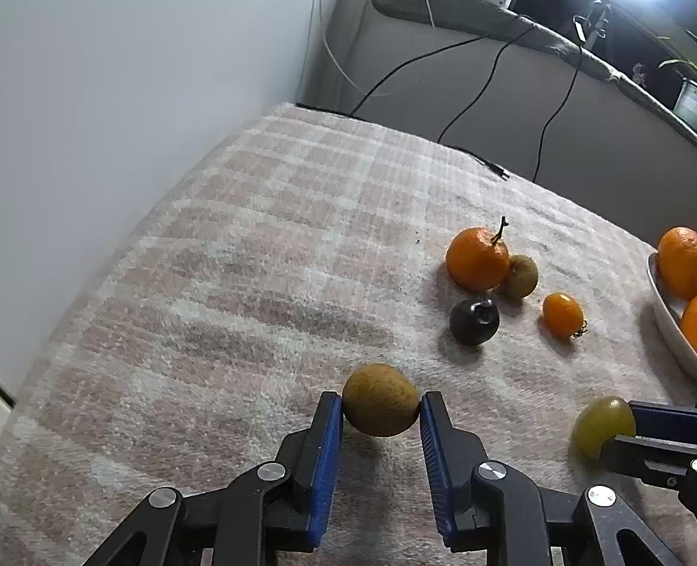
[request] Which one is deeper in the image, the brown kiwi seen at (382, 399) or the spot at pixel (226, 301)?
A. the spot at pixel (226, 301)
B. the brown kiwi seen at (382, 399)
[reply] A
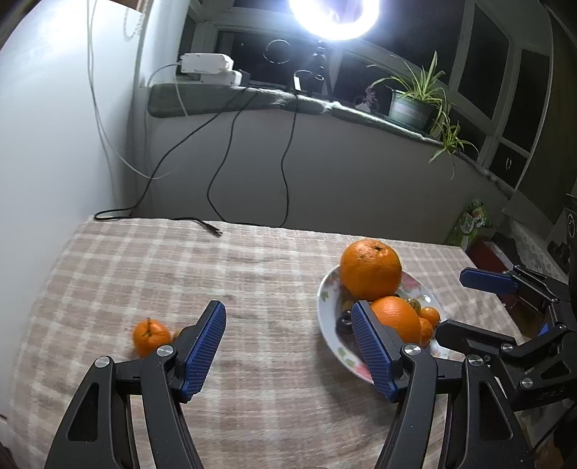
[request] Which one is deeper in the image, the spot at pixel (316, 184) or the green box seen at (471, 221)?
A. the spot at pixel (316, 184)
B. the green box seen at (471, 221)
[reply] B
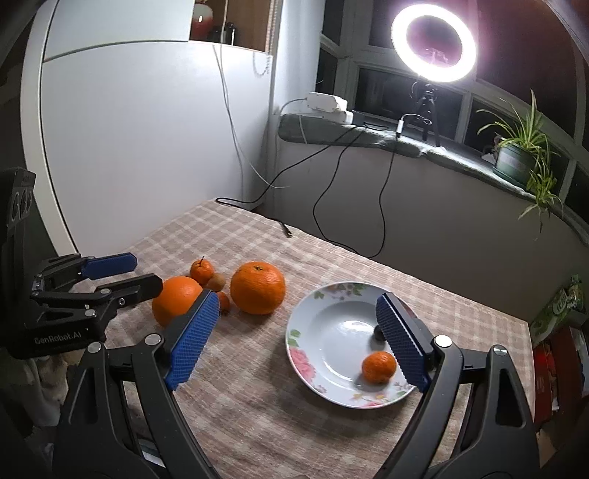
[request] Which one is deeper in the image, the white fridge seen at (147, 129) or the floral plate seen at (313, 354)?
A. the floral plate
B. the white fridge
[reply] B
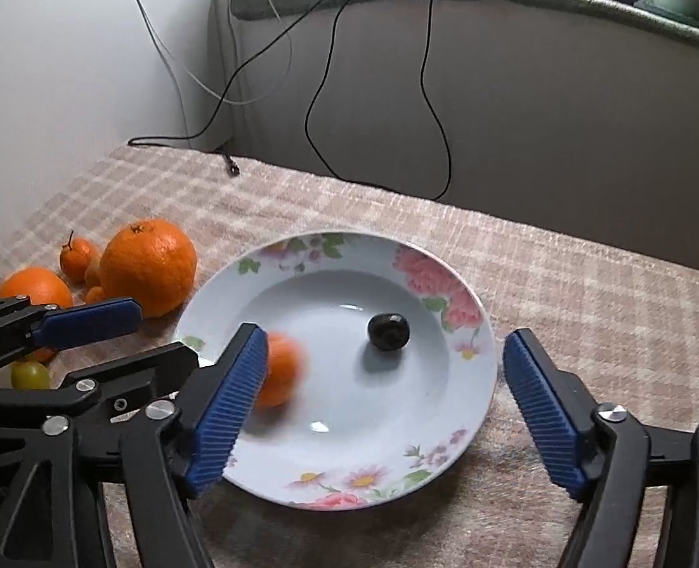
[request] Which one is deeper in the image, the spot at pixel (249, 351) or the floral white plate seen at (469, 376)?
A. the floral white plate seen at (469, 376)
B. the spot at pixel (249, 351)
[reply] A
